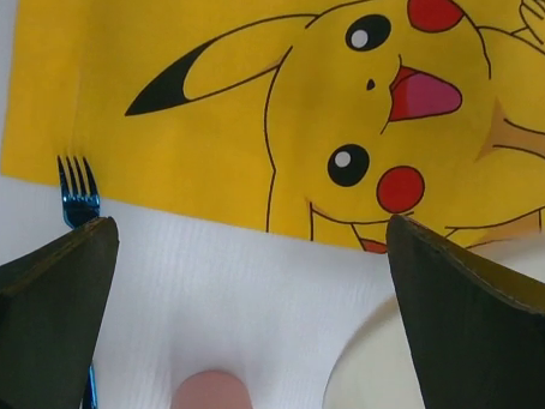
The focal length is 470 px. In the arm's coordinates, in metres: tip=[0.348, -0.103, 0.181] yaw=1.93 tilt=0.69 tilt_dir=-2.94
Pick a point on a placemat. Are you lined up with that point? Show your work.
Placemat: at (217, 12)
Spot straight below the gripper: (221, 151)
Gap right in the picture ≈ -0.001 m
Gap up in the picture ≈ 0.087 m
Picture right, in the arm's axes = (cos(yaw), sin(yaw)) = (cos(1.93), sin(1.93)) = (-0.352, 0.936)
Picture up, in the arm's axes = (-sin(yaw), cos(yaw)) = (-0.936, -0.352)
Move = gap right * picture right + gap up * picture up = -0.001 * (-0.352, 0.936) + 0.087 * (-0.936, -0.352) = (-0.081, -0.032) m
Goal = tip + move = (0.348, -0.103) + (-0.081, -0.032) = (0.267, -0.135) m
Length of the move = sqrt((-0.081)^2 + (-0.032)^2) = 0.087 m
Lined up (within 0.02 m)? 0.087 >= 0.02, so no
